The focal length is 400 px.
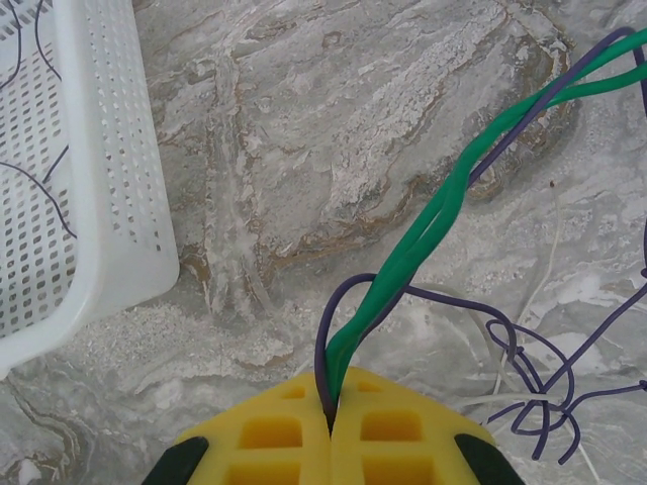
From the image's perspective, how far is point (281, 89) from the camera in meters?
0.27

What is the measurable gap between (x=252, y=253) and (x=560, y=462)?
0.20 m

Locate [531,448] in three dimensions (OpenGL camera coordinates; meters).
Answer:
(0.099, -0.098, -0.187)

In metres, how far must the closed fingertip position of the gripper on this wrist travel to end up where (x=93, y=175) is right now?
0.14

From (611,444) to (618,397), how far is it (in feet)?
0.07

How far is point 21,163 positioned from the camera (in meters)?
0.34

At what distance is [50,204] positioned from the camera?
12.44 inches

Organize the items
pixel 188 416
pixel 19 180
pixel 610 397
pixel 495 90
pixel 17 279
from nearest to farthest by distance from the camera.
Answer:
1. pixel 610 397
2. pixel 495 90
3. pixel 188 416
4. pixel 17 279
5. pixel 19 180

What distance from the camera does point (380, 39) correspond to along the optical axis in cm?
25.3

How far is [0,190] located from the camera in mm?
339

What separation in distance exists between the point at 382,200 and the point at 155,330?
0.18m

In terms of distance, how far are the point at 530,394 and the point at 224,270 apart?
188 millimetres

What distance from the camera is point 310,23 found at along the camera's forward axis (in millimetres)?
273

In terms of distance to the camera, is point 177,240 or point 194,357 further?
point 177,240

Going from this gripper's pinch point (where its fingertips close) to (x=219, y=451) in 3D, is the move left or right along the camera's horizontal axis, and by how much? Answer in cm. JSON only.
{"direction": "left", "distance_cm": 1.7}

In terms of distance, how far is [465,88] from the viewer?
0.23 metres

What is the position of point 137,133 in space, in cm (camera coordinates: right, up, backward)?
(-12.1, 7.0, -25.3)

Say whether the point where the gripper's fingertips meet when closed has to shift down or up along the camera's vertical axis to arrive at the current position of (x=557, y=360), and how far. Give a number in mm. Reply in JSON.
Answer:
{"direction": "down", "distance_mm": 22}

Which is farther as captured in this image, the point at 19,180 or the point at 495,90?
the point at 19,180

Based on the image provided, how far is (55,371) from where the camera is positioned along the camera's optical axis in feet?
0.96

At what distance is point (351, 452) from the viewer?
0.196 feet

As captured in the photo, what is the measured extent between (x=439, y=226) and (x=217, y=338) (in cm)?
20.6

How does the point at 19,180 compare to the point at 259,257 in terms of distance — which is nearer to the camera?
the point at 259,257

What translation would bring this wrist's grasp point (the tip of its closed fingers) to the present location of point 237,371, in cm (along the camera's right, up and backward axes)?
(-5.6, -4.4, -15.1)

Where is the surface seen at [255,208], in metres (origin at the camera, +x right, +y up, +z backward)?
(-0.046, 0.023, -0.261)

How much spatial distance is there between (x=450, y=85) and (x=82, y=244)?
0.21 metres

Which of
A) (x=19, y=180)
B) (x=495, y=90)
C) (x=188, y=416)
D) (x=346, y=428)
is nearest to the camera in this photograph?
(x=346, y=428)
